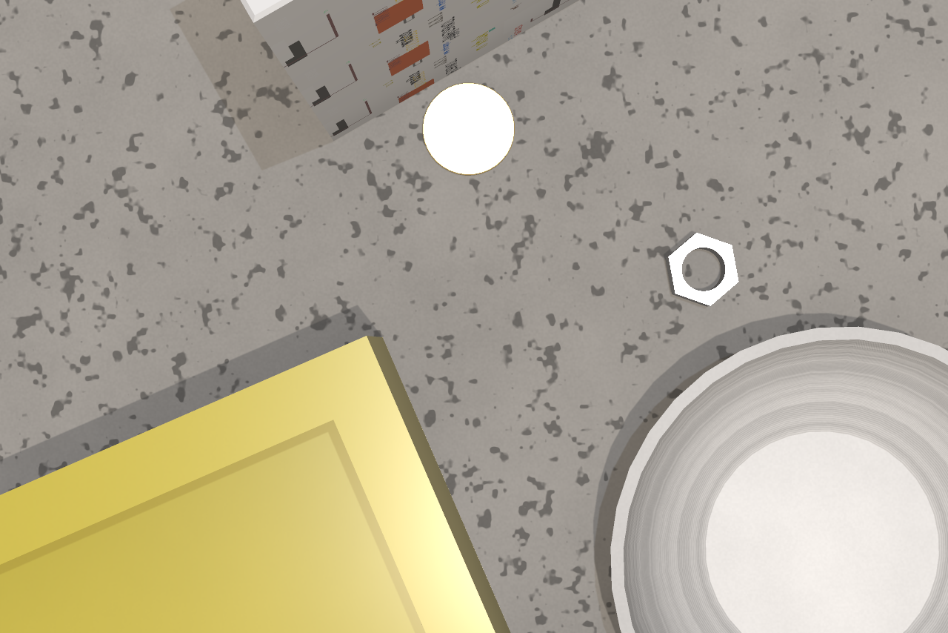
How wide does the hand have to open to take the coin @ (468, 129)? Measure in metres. 0.023
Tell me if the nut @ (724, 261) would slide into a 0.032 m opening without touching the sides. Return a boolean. true
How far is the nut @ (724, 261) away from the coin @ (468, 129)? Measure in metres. 0.072
